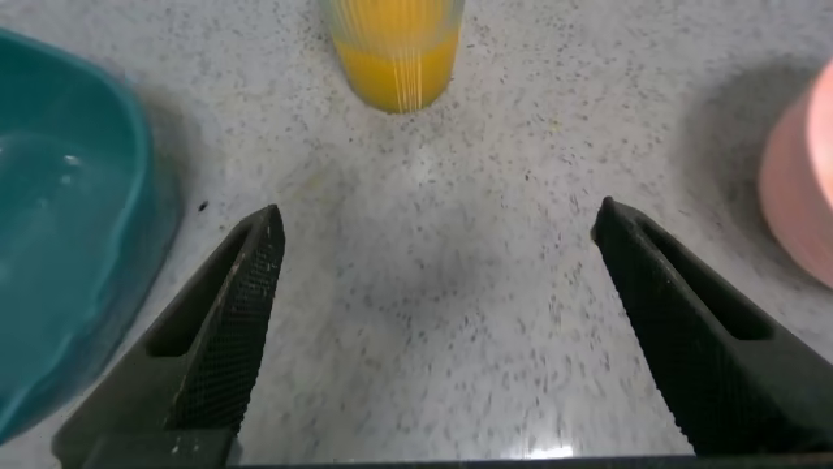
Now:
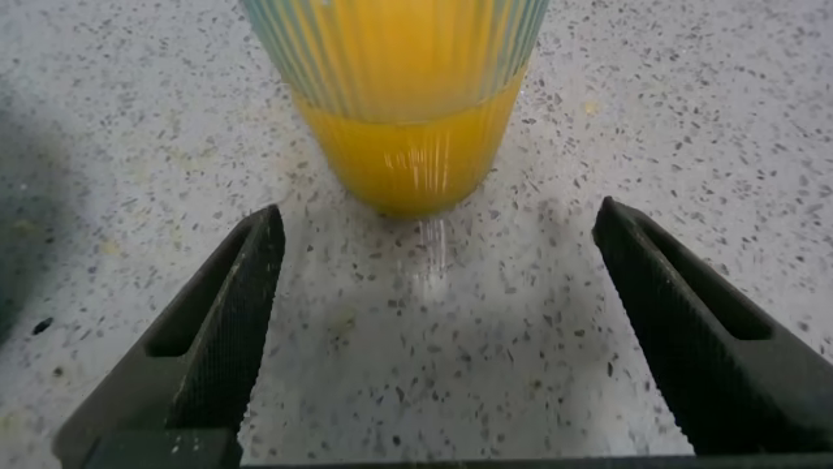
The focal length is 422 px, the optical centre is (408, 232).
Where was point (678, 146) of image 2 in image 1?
[562, 52]
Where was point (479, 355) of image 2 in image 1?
[457, 183]
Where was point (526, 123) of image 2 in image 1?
[470, 48]
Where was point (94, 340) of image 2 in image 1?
[236, 209]
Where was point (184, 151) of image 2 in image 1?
[256, 93]
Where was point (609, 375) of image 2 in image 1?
[526, 183]
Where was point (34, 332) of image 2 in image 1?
[199, 210]
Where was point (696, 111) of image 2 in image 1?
[573, 28]
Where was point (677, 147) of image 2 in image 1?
[562, 53]
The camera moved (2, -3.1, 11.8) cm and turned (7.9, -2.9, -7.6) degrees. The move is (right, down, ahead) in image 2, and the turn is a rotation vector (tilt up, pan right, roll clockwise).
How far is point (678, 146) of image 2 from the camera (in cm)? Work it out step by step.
Same point in image 1: (562, 52)
Lens distortion: small
Corrected for the turn = (562, 52) rotated by (-7.9, 2.9, 7.6) degrees = (598, 137)
Shift in x = 598 - 678 = -80 px
Pixels from centre = 598 - 408 = 190 px
Depth = (focal length * move right - pixels from centre * move ahead) / shift = (422 * 2 - 190 * 11.8) / (-80) = (844 - 2242) / (-80) = -1398 / (-80) = 17.5 cm
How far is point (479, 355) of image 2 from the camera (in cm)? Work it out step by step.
Same point in image 1: (457, 183)
Lens distortion: small
Corrected for the turn = (457, 183) rotated by (-7.9, 2.9, 7.6) degrees = (481, 249)
Shift in y = 249 - 355 = -106 px
Pixels from centre = 249 - 232 = 17 px
Depth = (focal length * move down - pixels from centre * move ahead) / shift = (422 * (-3.1) - 17 * 11.8) / (-106) = (-1308.2 - 200.6) / (-106) = -1508.8 / (-106) = 14.2 cm
